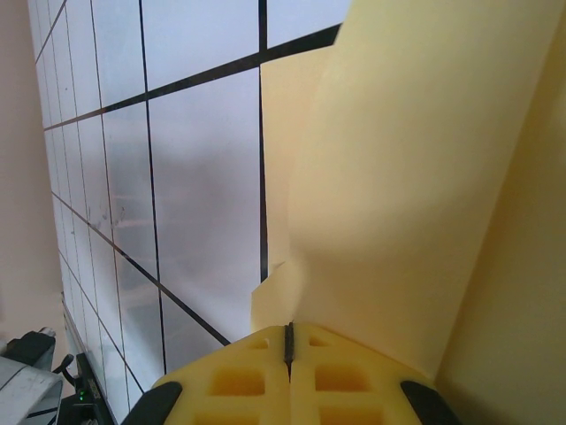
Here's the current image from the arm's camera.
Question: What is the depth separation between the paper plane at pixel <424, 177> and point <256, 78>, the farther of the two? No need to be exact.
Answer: Point <256, 78> is farther by 39 millimetres.

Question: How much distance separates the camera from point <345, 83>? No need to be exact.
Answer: About 73 millimetres.

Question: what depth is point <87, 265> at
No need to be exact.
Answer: Somewhere near 380 millimetres.

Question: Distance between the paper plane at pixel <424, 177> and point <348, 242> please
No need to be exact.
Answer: Somewhere around 22 millimetres.

